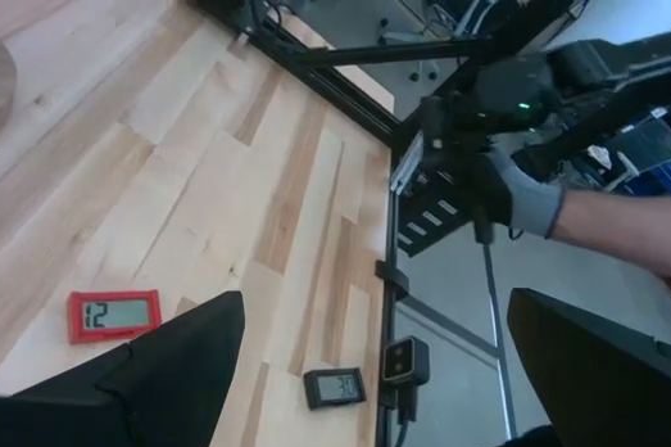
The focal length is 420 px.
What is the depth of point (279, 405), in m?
0.381
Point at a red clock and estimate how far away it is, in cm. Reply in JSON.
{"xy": [108, 315], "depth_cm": 31.7}
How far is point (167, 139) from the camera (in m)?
0.454
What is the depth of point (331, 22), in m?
3.019
